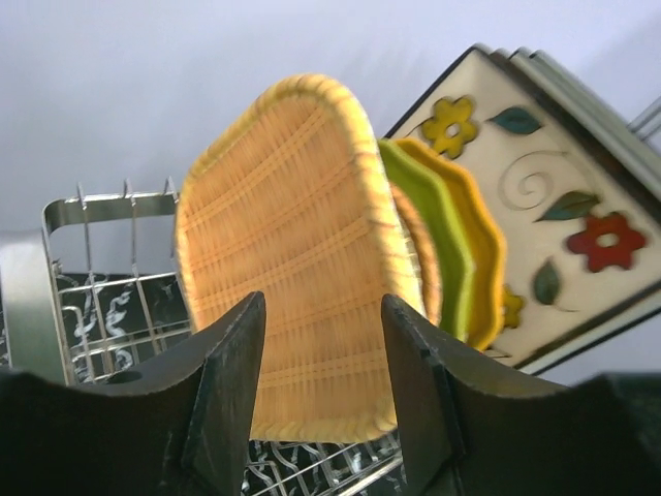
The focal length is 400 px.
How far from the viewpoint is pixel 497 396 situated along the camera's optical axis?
5.2 cm

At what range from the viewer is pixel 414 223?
24.4 cm

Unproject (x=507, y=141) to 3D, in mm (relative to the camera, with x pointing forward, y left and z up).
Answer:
(291, -128, 80)

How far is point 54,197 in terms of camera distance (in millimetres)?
497

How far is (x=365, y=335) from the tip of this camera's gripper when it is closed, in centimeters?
5.8

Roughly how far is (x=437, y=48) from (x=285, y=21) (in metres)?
0.18

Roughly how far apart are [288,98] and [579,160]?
18.7 cm

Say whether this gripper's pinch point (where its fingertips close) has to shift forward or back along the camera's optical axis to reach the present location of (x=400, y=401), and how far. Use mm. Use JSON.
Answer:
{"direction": "back", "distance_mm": 33}

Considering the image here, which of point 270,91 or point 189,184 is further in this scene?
point 189,184

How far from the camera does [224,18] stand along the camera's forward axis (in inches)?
14.82

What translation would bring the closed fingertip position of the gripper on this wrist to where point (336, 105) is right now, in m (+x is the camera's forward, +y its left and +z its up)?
(0.044, -0.004, 0.089)

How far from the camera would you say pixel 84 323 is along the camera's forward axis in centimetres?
58.8

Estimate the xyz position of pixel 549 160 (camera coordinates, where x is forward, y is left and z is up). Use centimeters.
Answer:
(26.9, -14.7, 6.1)

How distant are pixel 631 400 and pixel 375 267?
6.05 inches

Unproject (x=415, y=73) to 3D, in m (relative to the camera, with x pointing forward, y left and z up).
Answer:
(0.480, -0.100, 0.213)

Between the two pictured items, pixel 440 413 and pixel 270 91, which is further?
pixel 270 91

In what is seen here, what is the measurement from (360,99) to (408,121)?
170mm

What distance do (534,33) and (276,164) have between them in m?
0.42

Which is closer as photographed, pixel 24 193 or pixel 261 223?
pixel 261 223

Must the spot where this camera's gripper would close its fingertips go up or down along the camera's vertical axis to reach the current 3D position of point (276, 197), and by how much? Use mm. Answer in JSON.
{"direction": "up", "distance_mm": 53}

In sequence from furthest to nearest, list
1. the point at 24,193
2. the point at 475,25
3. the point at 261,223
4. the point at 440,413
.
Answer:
the point at 24,193 > the point at 475,25 > the point at 261,223 > the point at 440,413

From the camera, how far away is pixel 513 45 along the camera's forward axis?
0.48 metres

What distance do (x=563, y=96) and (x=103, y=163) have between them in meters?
0.47

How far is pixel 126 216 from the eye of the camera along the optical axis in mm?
317

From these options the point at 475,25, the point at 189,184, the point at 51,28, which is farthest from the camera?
the point at 475,25

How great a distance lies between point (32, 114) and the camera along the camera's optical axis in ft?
1.33

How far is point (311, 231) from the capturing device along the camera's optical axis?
9.15 inches
